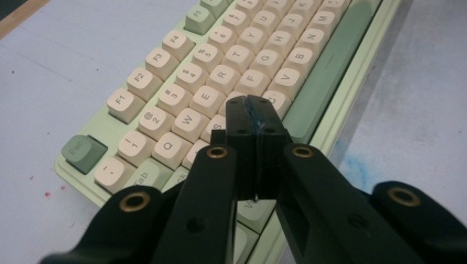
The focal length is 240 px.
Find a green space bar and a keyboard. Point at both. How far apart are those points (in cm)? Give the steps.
Green space bar: pixel (324, 66), depth: about 14.5 cm
Keyboard: pixel (220, 70), depth: about 15.4 cm
Offset in the image plane: about 6.4 cm
Depth offset = 15.4 - 14.5 = 0.9 cm
Straight-line distance = sqrt(offset in the image plane^2 + depth offset^2) = sqrt(6.4^2 + 0.9^2) = 6.5 cm
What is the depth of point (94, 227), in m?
0.052
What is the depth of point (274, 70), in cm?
15.2
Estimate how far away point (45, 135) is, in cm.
20.0
